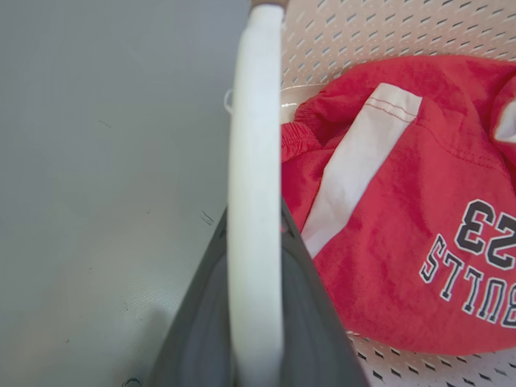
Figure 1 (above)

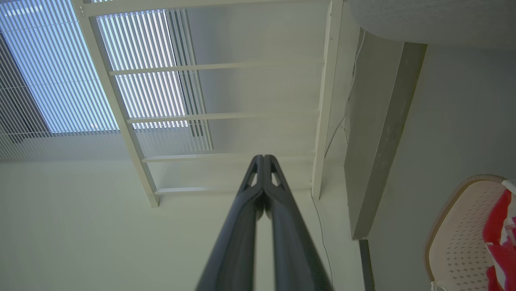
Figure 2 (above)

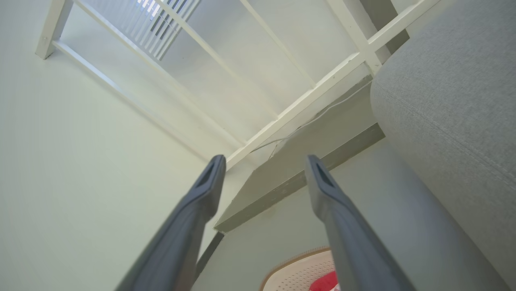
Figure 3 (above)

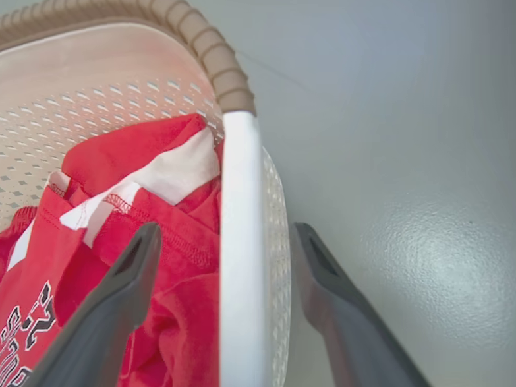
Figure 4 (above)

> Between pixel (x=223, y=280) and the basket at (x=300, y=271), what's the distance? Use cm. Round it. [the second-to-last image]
47 cm
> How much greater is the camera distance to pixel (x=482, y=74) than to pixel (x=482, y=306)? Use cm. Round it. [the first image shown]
4 cm
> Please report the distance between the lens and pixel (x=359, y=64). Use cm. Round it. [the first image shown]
16 cm
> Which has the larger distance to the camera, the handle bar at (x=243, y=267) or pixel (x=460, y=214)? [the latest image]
pixel (x=460, y=214)
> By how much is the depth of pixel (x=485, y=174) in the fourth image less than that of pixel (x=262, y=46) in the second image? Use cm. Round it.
69 cm
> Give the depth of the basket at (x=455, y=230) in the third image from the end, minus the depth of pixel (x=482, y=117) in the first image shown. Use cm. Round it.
24 cm
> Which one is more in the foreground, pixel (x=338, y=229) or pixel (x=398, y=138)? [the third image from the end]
pixel (x=398, y=138)
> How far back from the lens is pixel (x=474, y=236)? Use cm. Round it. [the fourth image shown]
19 cm
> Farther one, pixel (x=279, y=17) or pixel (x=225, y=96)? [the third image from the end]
pixel (x=225, y=96)
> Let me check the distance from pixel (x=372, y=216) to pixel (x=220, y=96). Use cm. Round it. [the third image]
83 cm
